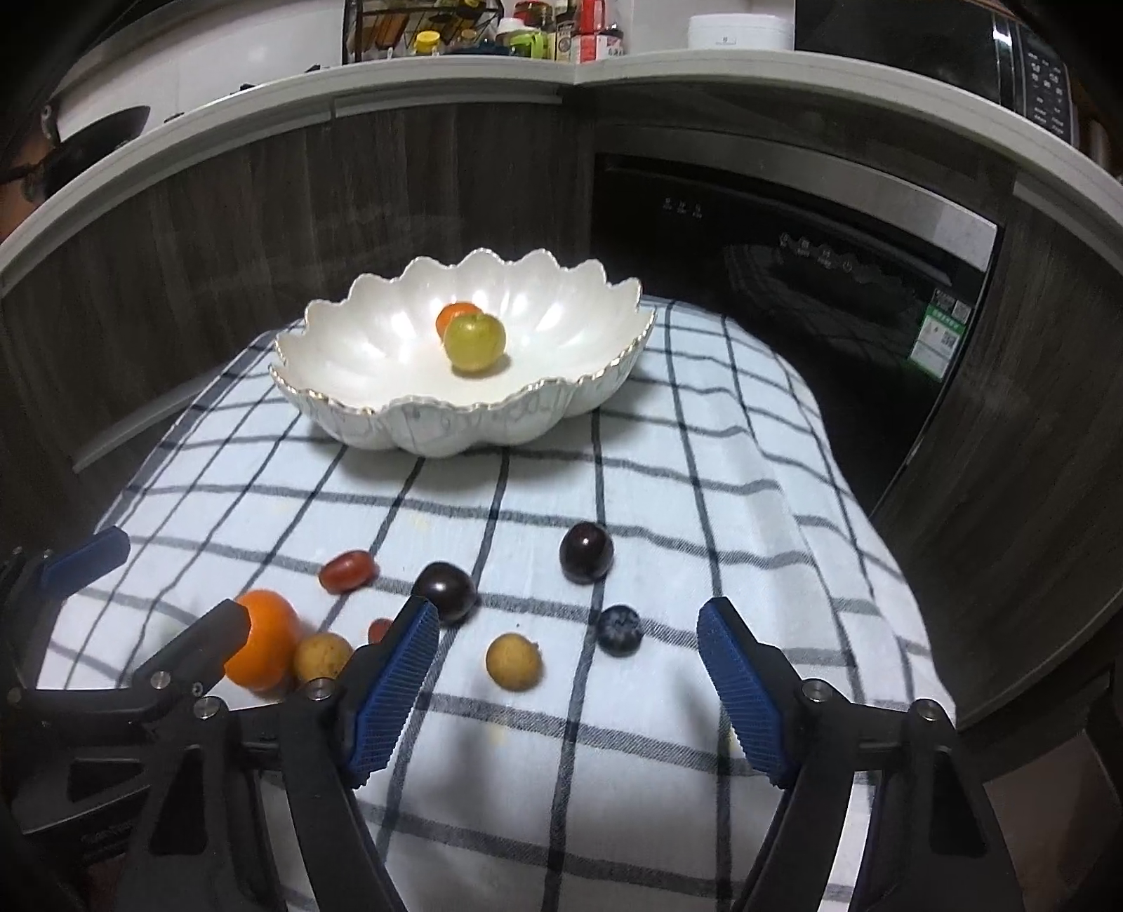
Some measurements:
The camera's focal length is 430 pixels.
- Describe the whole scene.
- Small fruits of several colours are spread on a white cloth with dark checked lines, and a scalloped white bowl with a gold rim stands behind them. Black gripper jaws with blue pads reach in from the bottom of the view. Dark wood-grain cabinets, a built-in black appliance and a countertop with jars surround the table.
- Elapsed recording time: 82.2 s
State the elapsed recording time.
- The elapsed recording time is 82.2 s.
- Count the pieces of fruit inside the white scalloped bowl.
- There are two pieces of fruit in the bowl.
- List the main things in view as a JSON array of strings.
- ["white scalloped bowl", "green fruit", "orange fruits", "dark round fruits", "small red fruits", "yellowish-brown round fruits", "blueberry", "checked cloth", "black gripper with blue pads", "dark cabinets", "built-in black appliance", "jars and bottles"]
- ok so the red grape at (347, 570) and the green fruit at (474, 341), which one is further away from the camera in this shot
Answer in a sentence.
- Between the red grape at (347, 570) and the green fruit at (474, 341), the greater distance from the camera belongs to the green fruit.
